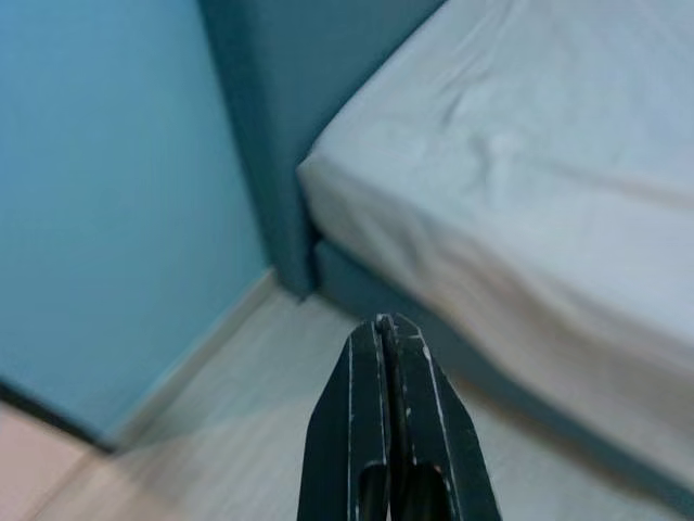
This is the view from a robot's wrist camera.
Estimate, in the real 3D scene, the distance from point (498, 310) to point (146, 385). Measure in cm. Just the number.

60.8

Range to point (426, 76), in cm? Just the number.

69.6

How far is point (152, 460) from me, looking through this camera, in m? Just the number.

0.830

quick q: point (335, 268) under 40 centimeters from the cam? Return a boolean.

False

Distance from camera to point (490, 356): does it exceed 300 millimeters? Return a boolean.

True

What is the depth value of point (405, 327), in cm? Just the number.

9.6

